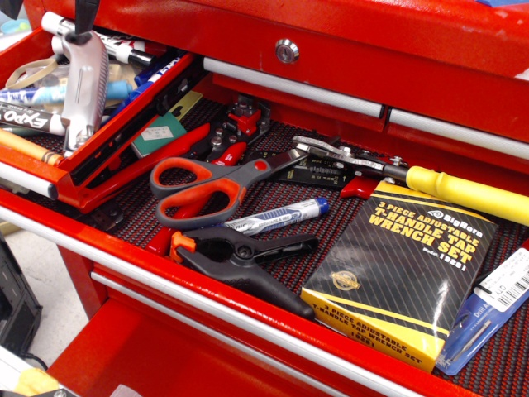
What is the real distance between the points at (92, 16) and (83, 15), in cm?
0.6
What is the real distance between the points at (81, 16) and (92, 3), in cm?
1.6
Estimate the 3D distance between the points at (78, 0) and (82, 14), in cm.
1.2
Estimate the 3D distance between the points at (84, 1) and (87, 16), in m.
0.013
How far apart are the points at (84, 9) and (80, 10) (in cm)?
0.3
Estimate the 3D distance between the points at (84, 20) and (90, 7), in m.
0.014
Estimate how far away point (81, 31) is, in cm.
37.9
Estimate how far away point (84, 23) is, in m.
0.372
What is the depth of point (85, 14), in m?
0.364
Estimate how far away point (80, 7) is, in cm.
35.8
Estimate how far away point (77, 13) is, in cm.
36.4
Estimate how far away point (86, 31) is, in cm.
37.9
